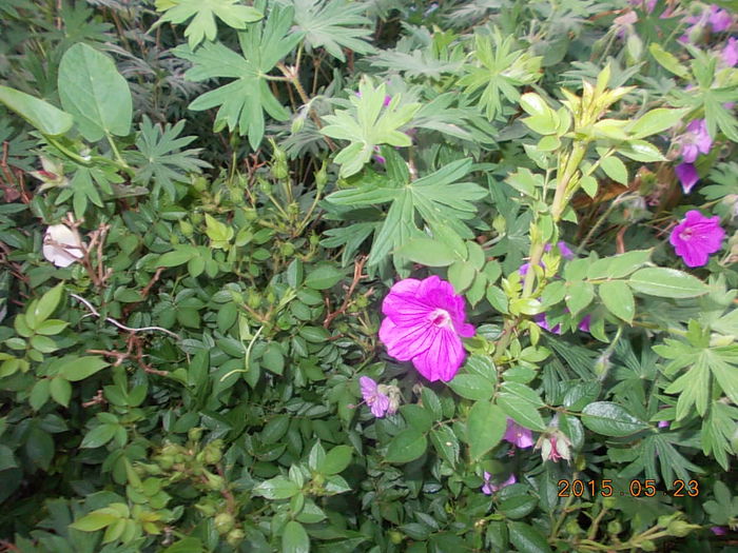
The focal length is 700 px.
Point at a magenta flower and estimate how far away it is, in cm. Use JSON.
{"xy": [426, 327], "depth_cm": 26.1}
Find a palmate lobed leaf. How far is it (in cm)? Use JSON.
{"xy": [413, 201], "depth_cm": 24.8}
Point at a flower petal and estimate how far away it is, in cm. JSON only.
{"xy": [441, 357], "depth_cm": 25.4}
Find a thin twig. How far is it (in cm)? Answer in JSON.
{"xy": [121, 324], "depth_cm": 29.6}
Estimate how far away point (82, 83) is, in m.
0.269
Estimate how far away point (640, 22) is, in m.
0.353
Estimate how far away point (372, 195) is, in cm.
24.3
